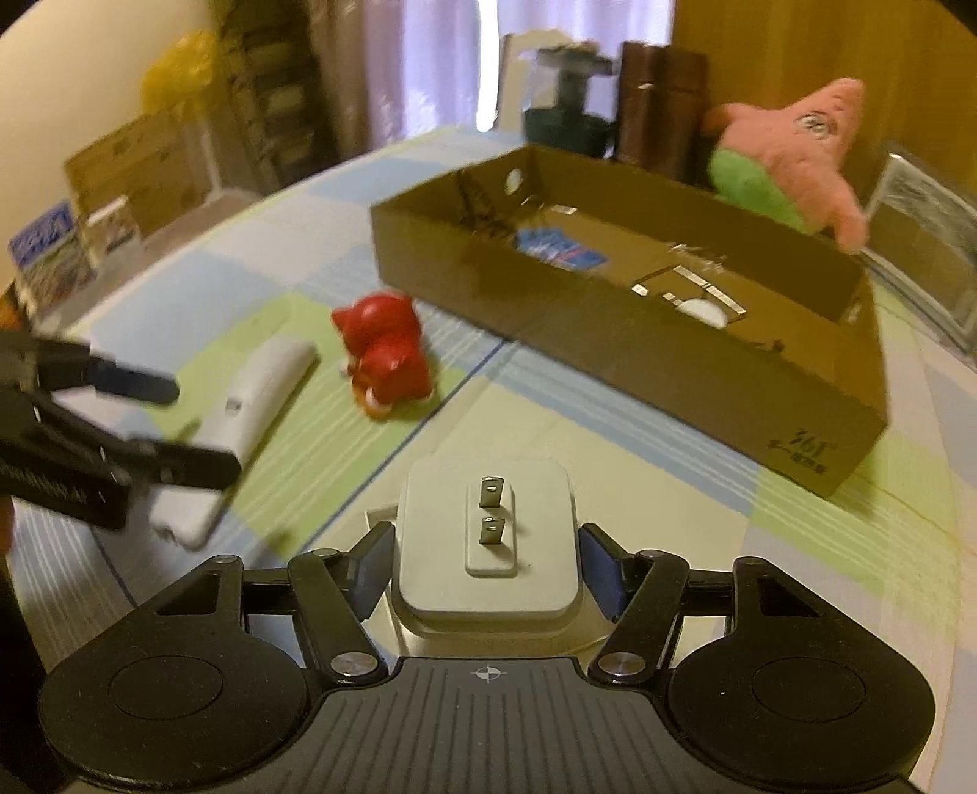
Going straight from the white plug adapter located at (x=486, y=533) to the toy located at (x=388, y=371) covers 132 millimetres.
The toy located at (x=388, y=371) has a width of 42 millimetres.
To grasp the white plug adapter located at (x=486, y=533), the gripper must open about 49 millimetres.
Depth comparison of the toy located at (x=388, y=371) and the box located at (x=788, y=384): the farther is the toy.
